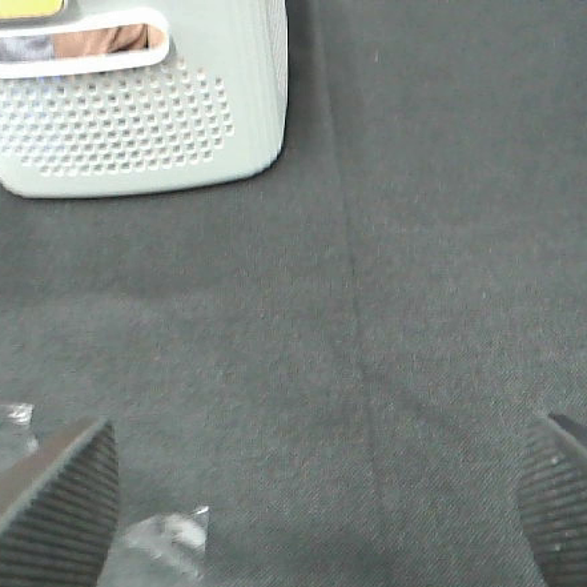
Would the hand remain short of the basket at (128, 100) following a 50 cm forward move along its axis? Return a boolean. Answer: False
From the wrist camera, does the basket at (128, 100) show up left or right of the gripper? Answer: I'd say left.
